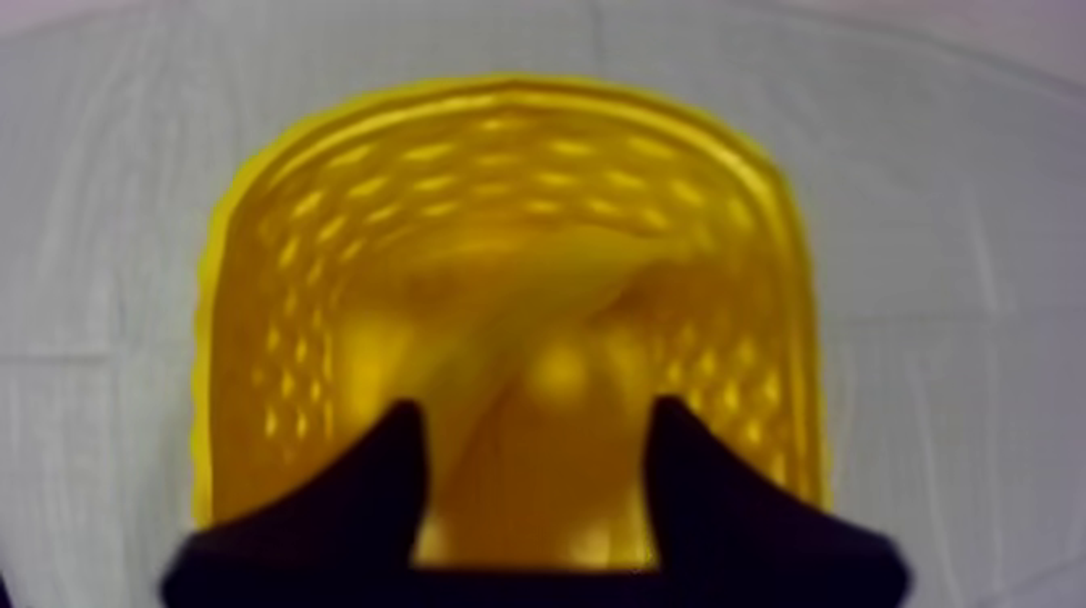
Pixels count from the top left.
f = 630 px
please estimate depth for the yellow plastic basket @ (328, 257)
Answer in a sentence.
The yellow plastic basket @ (328, 257) appears at a camera distance of 216 mm.
